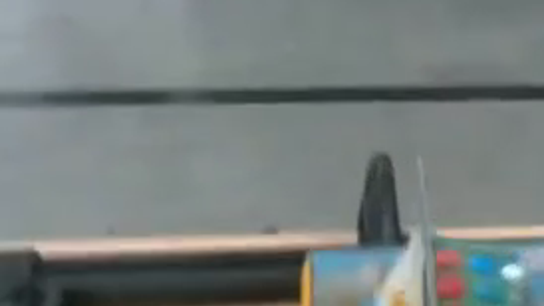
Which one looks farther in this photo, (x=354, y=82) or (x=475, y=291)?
(x=354, y=82)

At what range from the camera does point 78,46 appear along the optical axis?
2213 millimetres

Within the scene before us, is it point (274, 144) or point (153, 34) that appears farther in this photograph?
point (153, 34)

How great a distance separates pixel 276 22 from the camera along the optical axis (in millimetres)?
2283

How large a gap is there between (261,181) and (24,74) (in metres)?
0.883

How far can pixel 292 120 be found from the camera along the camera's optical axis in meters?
1.853

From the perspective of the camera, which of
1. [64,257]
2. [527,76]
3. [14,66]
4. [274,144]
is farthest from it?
[14,66]

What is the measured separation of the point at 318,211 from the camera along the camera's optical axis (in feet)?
5.126

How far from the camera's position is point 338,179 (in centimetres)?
164.7

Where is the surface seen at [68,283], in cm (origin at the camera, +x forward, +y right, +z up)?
(29.4, -8.8, -5.8)

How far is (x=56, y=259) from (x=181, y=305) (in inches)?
2.32

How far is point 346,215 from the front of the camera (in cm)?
154.9

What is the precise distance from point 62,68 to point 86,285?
1.934 metres

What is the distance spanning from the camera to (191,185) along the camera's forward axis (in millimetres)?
1680

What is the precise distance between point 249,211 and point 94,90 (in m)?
0.704

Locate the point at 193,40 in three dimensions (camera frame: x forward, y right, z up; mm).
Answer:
(2219, -243, 358)

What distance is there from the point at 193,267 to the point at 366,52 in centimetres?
188.3

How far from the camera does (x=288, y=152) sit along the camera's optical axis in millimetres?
1744

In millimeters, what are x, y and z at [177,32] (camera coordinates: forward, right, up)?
(2257, -298, 388)

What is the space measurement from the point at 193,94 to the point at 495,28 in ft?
3.478

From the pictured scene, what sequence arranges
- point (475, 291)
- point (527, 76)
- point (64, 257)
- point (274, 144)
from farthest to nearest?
point (527, 76) > point (274, 144) > point (64, 257) > point (475, 291)

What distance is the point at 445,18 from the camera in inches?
89.43

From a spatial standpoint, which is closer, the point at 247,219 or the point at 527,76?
the point at 247,219
